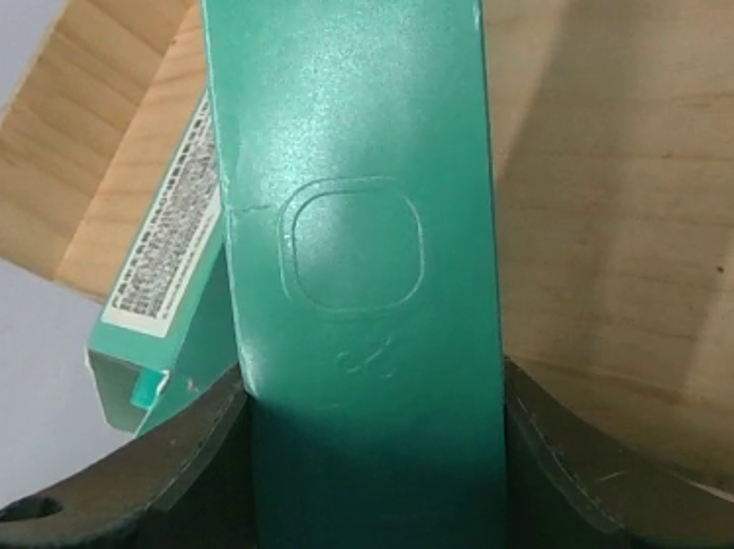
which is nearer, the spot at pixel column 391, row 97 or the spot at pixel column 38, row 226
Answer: The spot at pixel column 391, row 97.
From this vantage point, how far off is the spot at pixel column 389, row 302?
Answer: ~10.8 cm.
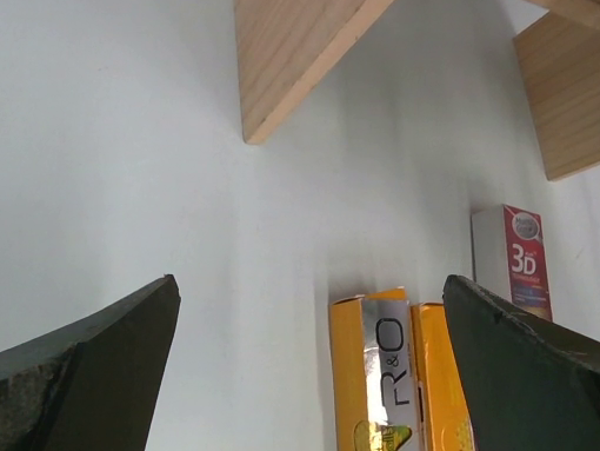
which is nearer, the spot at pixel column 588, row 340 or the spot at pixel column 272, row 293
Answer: The spot at pixel column 588, row 340.
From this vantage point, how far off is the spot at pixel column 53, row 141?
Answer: ~29.9 cm.
